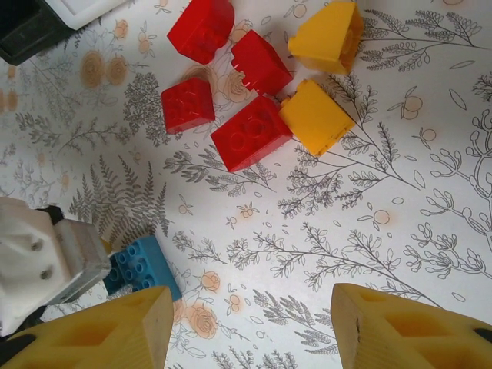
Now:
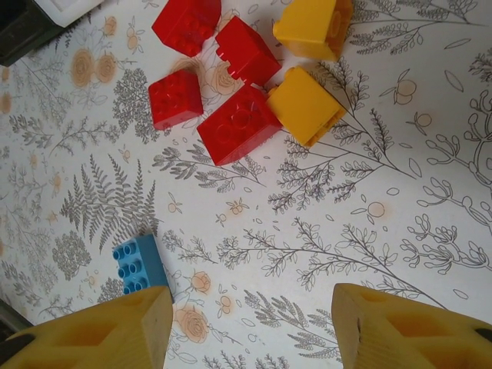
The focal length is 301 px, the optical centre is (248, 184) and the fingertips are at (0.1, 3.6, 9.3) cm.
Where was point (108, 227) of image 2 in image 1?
[117, 226]
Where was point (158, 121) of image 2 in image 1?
[171, 126]
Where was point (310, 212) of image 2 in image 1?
[319, 218]
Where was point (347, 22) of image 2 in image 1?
[358, 39]
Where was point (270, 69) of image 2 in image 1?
[283, 80]
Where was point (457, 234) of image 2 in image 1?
[456, 241]
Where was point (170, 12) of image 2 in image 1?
[186, 22]
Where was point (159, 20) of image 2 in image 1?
[174, 29]
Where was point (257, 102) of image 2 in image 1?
[270, 113]
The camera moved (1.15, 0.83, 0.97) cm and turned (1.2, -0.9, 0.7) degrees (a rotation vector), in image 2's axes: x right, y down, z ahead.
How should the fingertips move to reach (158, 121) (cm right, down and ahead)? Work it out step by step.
In image 1: (171, 126)
Lens distortion: small
Corrected for the turn = (171, 126) rotated by (-1.2, 0.9, -0.7) degrees = (176, 134)
Parallax in x = 176 - 158 = 18 px
Pixels from centre = 176 - 248 = -72 px
Depth = (focal length * move right - pixels from centre * move ahead) / parallax = (301 * 1.15 - (-72) * 0.97) / 18 = (346.15 - (-69.84)) / 18 = 415.99 / 18 = 23.1 cm
Right of the camera = (x - centre x) * depth / focal length = (158 - 248) * 23.1 / 301 = -6.9 cm
Down from the camera = (y - centre y) * depth / focal length = (121 - 184) * 23.1 / 301 = -4.8 cm
From the fingertips = (right, down, depth) - fingertips = (-6.9, -4.8, 23.1) - (0.1, 3.6, 9.3) = (-7.0, -8.4, 13.8) cm
Is that point where the fingertips would close? no
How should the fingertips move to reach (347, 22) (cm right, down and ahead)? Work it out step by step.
In image 1: (358, 39)
Lens distortion: small
Corrected for the turn = (358, 39) rotated by (-1.2, 0.9, -0.7) degrees = (361, 45)
Parallax in y = 45 - 22 = 23 px
Pixels from centre = 45 - 184 = -139 px
Depth = (focal length * move down - pixels from centre * move ahead) / parallax = (301 * 0.83 - (-139) * 0.97) / 23 = (249.83 - (-134.83)) / 23 = 384.66 / 23 = 16.7 cm
Right of the camera = (x - centre x) * depth / focal length = (347 - 248) * 16.7 / 301 = 5.5 cm
Down from the camera = (y - centre y) * depth / focal length = (22 - 184) * 16.7 / 301 = -9.0 cm
From the fingertips = (right, down, depth) - fingertips = (5.5, -9.0, 16.7) - (0.1, 3.6, 9.3) = (5.4, -12.6, 7.4) cm
Is that point where the fingertips would close? no
